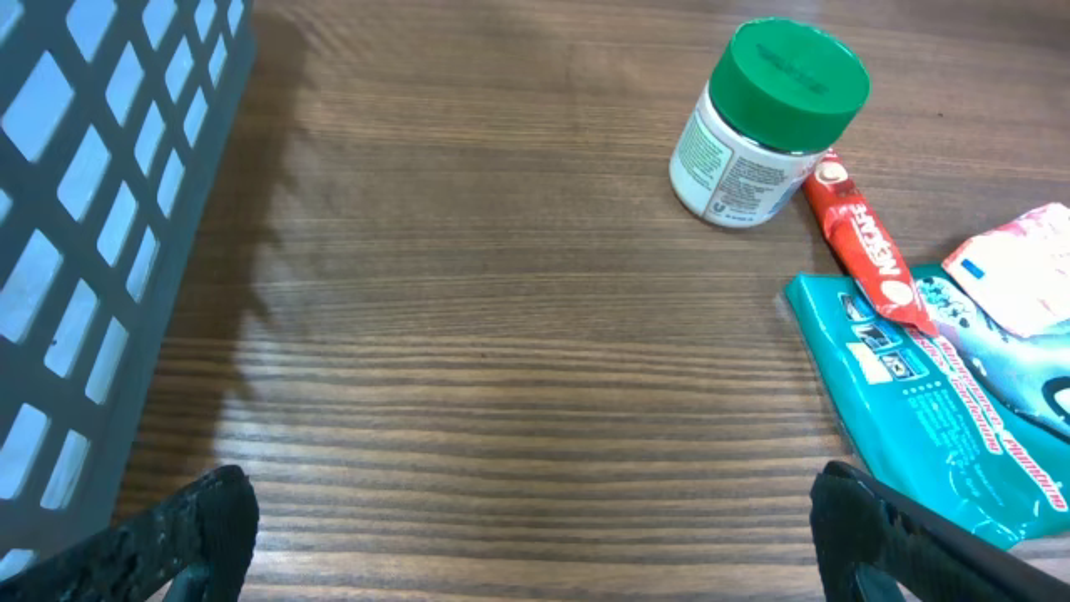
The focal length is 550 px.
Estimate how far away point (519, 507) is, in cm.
21.2
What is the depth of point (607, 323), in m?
0.258
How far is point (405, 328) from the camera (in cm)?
24.3
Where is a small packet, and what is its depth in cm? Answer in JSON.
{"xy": [853, 228], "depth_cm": 29.0}
